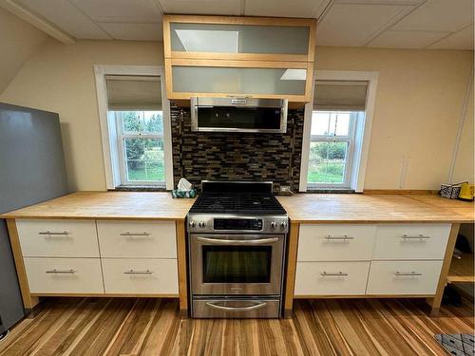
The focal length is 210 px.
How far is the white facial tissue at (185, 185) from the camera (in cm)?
198.6
